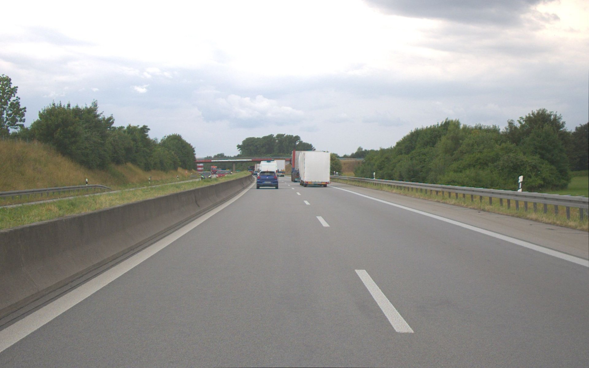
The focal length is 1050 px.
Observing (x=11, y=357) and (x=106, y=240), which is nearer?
(x=11, y=357)

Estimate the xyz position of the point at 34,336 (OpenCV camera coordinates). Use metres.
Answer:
(-2.34, 1.41, 9.53)

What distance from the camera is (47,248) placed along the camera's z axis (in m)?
13.2

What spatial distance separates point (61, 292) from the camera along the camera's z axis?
13.0 metres

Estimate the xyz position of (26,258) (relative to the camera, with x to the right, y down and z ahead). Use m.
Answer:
(-3.07, 0.90, 12.11)

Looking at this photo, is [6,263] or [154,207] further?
[154,207]

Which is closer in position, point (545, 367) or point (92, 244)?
point (545, 367)

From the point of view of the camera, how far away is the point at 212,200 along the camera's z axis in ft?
129

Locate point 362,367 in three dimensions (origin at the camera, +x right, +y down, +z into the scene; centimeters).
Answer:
(54, 144, 810)

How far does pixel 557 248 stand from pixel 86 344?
12.9 m

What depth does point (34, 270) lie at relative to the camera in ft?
40.6

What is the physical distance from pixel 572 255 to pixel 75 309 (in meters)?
10.1

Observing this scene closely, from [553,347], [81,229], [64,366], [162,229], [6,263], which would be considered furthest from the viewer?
[162,229]

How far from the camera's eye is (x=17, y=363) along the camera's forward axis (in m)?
8.34

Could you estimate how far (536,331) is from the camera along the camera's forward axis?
32.6 ft

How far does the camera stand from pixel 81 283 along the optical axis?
1380 cm

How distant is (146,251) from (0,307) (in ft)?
28.6

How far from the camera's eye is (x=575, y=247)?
66.2 feet

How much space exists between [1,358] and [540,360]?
14.2 feet

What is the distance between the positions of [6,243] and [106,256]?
4.90 meters

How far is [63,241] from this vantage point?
550 inches

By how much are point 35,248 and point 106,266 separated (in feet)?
11.6

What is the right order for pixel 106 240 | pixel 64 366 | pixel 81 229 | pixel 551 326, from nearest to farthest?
pixel 64 366
pixel 551 326
pixel 81 229
pixel 106 240
